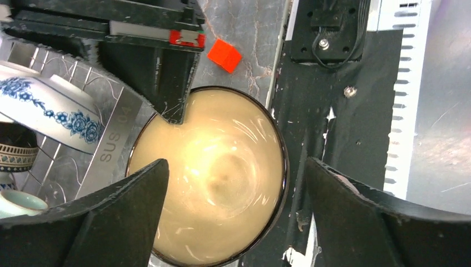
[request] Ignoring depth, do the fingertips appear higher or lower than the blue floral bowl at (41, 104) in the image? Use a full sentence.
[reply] The fingertips are lower in the image.
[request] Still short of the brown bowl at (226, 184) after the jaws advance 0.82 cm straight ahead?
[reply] yes
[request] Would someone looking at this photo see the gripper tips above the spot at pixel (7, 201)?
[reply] Yes.
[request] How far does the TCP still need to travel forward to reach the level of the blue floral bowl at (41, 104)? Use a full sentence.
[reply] Counting only the direction the gripper points, the blue floral bowl at (41, 104) is ahead of the jaw tips by 8.7 cm.
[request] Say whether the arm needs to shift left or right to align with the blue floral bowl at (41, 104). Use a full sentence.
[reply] The blue floral bowl at (41, 104) lies to the gripper's left.
